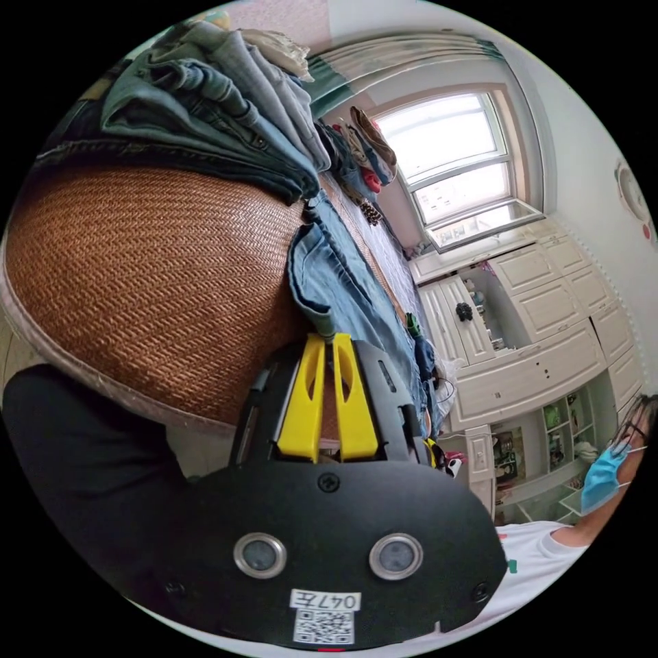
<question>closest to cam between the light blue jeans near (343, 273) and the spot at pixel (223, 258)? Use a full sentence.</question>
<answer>In the depth comparison of the light blue jeans near (343, 273) and the spot at pixel (223, 258), the closer one is the spot at pixel (223, 258).</answer>
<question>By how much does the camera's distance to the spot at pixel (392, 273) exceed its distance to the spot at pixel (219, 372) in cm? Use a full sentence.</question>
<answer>The range offset of the spot at pixel (392, 273) beyond the spot at pixel (219, 372) is 110.6 cm.</answer>
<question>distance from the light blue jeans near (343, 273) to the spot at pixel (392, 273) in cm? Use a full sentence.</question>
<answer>The actual distance between the light blue jeans near (343, 273) and the spot at pixel (392, 273) is close to 102.2 cm.</answer>
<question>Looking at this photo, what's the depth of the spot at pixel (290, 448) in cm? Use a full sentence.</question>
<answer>The distance between the lens and the spot at pixel (290, 448) is 6.1 cm.</answer>
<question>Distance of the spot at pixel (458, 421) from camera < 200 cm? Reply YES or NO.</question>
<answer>YES</answer>
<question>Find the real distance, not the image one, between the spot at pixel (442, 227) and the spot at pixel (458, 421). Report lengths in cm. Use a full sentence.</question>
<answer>The distance from the spot at pixel (442, 227) to the spot at pixel (458, 421) is 251.8 cm.</answer>
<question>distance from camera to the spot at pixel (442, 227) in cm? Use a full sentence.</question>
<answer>The estimated depth of the spot at pixel (442, 227) from the camera is 226.3 cm.</answer>
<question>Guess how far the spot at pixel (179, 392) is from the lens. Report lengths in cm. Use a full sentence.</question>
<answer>Relative to the camera, the spot at pixel (179, 392) sits at a depth of 10.0 cm.</answer>
